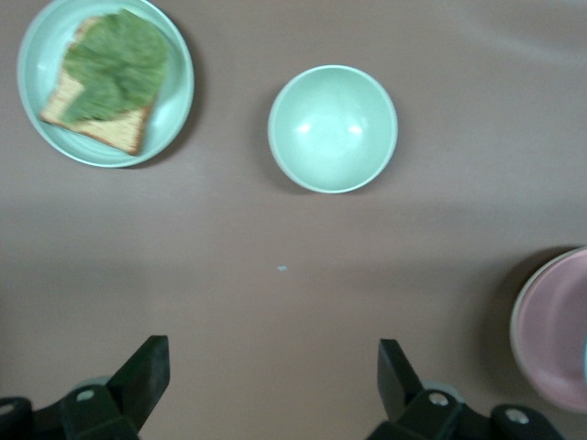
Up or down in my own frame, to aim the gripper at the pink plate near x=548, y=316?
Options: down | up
down
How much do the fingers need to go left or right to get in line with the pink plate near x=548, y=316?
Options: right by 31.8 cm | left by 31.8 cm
right by 31.8 cm
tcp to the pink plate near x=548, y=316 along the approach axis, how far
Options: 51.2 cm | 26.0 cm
26.0 cm
